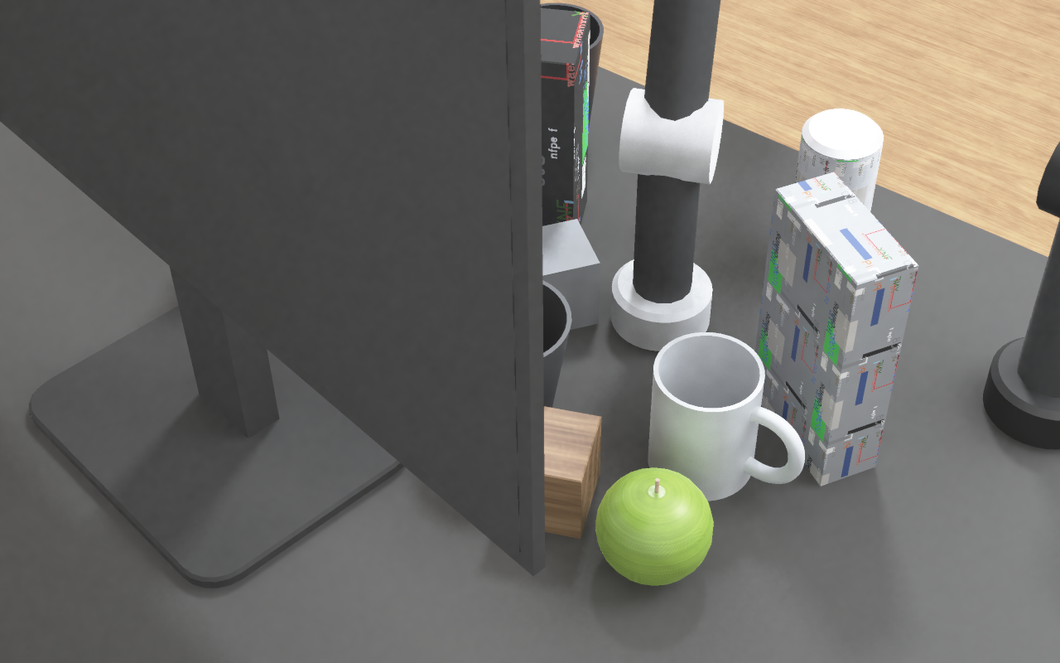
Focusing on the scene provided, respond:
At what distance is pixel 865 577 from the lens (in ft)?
3.082

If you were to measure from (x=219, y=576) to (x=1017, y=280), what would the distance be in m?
0.593

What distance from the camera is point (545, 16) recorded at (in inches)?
42.18

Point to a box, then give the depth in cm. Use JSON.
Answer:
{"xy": [831, 323], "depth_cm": 91.0}

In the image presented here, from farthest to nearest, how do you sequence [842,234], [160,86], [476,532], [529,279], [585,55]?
[585,55], [476,532], [842,234], [160,86], [529,279]

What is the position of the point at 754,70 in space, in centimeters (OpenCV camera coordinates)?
(36.9, -42.7, 258.5)

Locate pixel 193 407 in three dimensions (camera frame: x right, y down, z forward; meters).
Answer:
(-0.220, 0.050, 1.031)

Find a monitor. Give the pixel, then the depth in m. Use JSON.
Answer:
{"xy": [315, 244], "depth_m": 0.763}

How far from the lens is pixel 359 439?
1009 mm

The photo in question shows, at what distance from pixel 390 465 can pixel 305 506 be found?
0.060 meters

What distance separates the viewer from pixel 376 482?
0.989m

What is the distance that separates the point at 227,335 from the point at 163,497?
0.115 meters

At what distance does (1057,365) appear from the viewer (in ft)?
3.200

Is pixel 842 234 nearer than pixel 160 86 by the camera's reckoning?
No

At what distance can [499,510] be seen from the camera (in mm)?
757

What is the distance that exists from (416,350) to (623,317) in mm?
351

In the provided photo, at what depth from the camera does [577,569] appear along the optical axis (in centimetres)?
94.6

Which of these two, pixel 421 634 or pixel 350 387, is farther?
pixel 421 634

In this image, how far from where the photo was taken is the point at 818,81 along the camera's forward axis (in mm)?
2562
